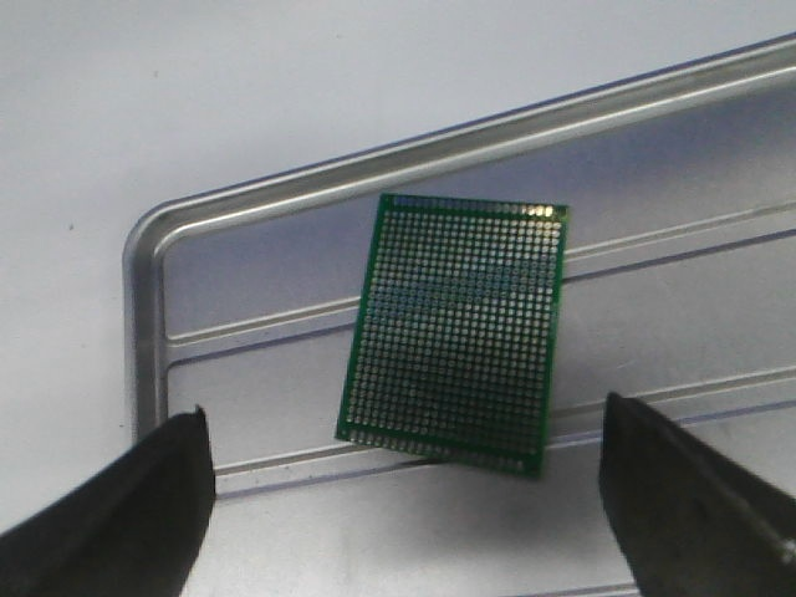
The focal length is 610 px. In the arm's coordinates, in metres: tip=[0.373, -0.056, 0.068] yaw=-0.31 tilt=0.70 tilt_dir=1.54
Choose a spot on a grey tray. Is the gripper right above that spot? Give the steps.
Grey tray: at (673, 162)
Where the gripper would land: (459, 461)
Gap right in the image ≈ 0.069 m
Gap up in the image ≈ 0.085 m
Image right, in the arm's axes = (cos(yaw), sin(yaw)) = (cos(-0.31), sin(-0.31)) = (0.952, -0.305)
Image up, in the arm's axes = (-sin(yaw), cos(yaw)) = (0.305, 0.952)
Move = gap right × image right + gap up × image up = 0.069 × (0.952, -0.305) + 0.085 × (0.305, 0.952) = (0.092, 0.060) m
New position = tip + move = (0.373, -0.056) + (0.092, 0.060) = (0.465, 0.004) m
Distance to move = √(0.092² + 0.060²) = 0.110 m
Lined up (within 0.02 m)? 0.110 ≥ 0.02, so no
